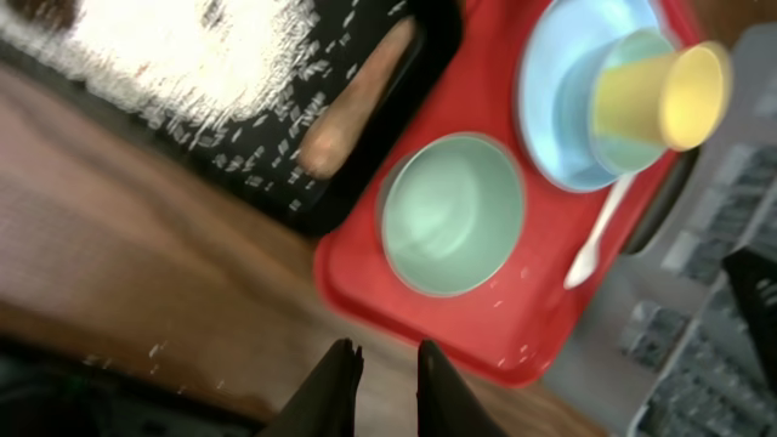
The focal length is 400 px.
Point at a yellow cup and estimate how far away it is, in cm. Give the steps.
Pixel: (664, 92)
Edges: (651, 58), (677, 149)
Size in pixels = √((677 - 651)² + (149 - 58)²) = 95 px
True size ≈ 7.2 cm
Distance from the camera = focal length × true size / size in pixels = 400 × 7.2 / 95 = 30.3 cm
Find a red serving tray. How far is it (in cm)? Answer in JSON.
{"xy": [500, 328], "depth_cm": 39.3}
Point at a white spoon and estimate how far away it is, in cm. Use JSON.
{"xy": [586, 260], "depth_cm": 41.1}
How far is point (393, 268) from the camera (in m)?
0.308
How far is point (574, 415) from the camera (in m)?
0.487
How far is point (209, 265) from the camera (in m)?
0.268
